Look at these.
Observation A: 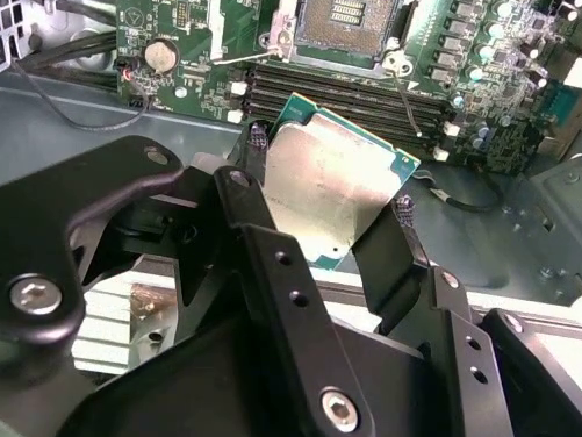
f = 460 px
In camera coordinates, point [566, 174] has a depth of 0.28 metres.
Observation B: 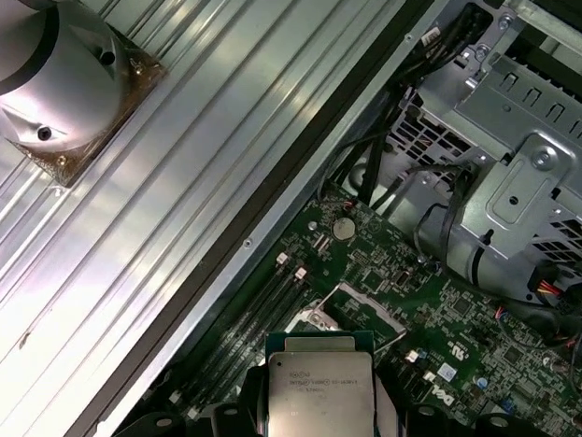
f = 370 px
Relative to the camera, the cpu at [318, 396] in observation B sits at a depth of 0.15 metres.
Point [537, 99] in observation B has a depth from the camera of 0.26 metres.
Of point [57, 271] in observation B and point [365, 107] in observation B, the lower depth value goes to point [365, 107] in observation B.
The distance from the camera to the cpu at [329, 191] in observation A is 0.15 metres.
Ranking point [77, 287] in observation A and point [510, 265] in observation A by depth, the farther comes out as point [510, 265] in observation A.
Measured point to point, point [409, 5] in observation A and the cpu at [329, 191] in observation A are 0.18 metres apart.
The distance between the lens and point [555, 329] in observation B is 0.31 metres.
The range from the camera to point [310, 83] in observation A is 0.31 metres.
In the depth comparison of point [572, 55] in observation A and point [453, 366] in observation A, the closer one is point [453, 366] in observation A.
